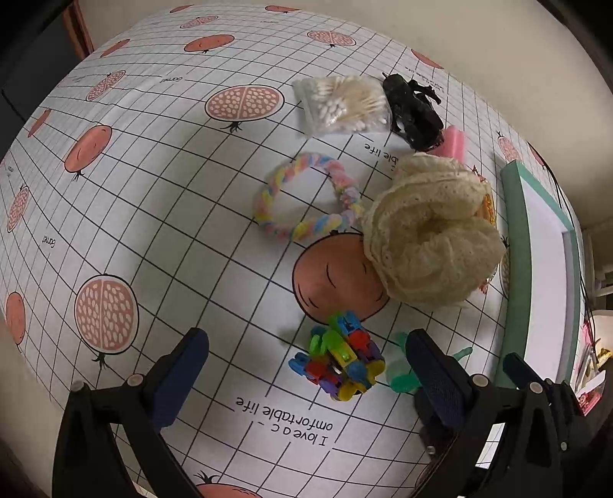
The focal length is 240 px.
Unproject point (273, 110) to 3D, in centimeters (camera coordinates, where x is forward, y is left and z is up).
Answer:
(17.5, 2.8, 13.5)

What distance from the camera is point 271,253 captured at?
14.9cm

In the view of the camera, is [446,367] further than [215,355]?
No

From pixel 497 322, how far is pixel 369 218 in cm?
16.5

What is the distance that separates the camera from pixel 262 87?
181 mm

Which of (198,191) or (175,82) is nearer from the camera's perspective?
(198,191)

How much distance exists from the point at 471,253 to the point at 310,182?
0.117m

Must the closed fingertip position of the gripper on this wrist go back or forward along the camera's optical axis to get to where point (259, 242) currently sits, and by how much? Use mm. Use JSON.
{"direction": "forward", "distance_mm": 19}

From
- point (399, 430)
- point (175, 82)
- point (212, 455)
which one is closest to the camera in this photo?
point (212, 455)

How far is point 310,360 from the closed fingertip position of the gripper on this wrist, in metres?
0.021

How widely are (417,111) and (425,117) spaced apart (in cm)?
1.5

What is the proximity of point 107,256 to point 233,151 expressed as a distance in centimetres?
12.7

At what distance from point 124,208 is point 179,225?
0.188 feet

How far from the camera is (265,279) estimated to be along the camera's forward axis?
14.5 centimetres

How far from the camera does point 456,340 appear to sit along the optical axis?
0.155 m

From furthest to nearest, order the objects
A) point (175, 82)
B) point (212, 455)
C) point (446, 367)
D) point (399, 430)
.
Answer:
point (175, 82)
point (399, 430)
point (212, 455)
point (446, 367)

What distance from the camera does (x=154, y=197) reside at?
0.477 ft

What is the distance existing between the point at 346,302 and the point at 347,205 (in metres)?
0.064

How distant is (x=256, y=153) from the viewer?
163 millimetres

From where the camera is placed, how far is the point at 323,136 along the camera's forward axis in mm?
175

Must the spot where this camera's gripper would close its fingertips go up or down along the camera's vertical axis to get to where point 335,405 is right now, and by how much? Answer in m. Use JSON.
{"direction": "down", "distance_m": 0.058}

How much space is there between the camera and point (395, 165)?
0.179 meters

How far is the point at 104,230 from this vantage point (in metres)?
0.134

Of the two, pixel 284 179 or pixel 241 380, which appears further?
pixel 284 179

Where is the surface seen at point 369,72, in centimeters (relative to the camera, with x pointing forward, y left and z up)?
(21.1, -7.9, 23.5)

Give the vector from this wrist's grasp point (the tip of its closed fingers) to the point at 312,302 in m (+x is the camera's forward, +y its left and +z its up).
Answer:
(0.016, -0.005, 0.010)

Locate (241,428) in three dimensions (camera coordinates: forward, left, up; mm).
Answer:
(122, 42, -108)
